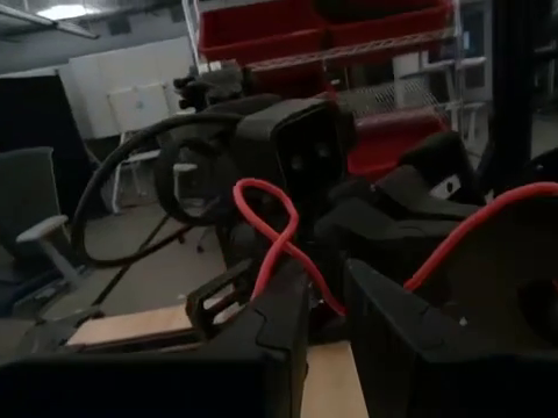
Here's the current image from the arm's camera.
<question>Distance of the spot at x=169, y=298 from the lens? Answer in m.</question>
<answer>Approx. 2.42 metres</answer>
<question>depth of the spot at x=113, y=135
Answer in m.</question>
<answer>Approx. 4.46 metres</answer>
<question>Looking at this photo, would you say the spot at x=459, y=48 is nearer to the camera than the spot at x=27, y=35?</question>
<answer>Yes</answer>
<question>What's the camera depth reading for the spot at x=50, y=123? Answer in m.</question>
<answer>Approx. 3.91 metres</answer>
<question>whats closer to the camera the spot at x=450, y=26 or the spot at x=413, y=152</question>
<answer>The spot at x=413, y=152</answer>
